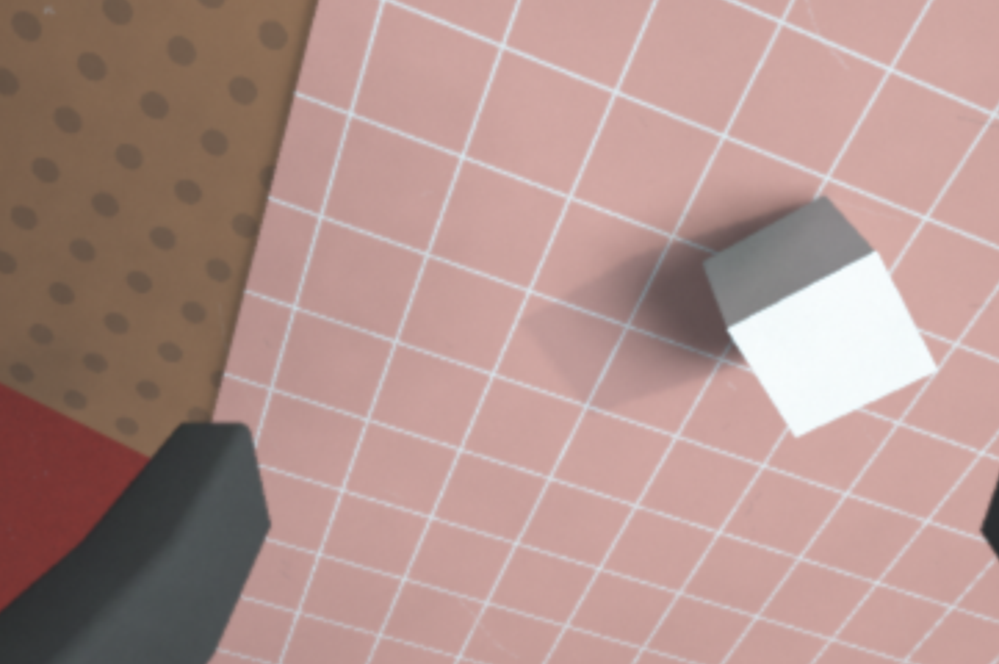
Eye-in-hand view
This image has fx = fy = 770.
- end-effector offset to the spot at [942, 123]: Right by 10 centimeters / up by 1 centimeter / forward by 14 centimeters.
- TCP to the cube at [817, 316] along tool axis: 10 centimeters.
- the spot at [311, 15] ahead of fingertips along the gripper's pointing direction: 14 centimeters.
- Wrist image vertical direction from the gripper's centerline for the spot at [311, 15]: Up.
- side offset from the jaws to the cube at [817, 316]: Right by 6 centimeters.
